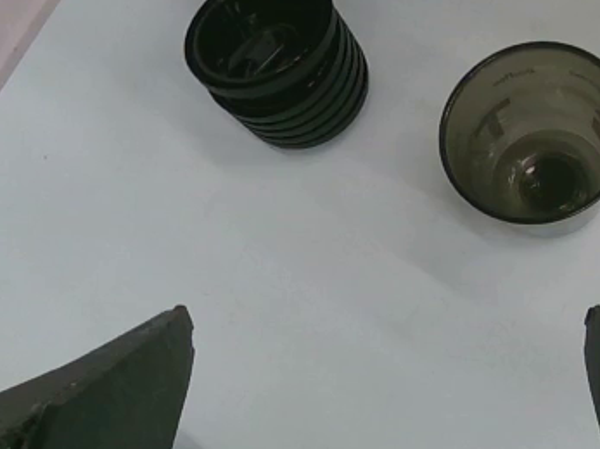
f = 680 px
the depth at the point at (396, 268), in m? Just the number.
0.407
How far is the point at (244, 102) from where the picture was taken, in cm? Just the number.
40.3
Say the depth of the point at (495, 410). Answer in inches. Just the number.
14.3
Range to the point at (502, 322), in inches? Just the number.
14.7
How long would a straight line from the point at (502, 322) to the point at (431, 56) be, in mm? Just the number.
178
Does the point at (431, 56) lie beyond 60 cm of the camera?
No
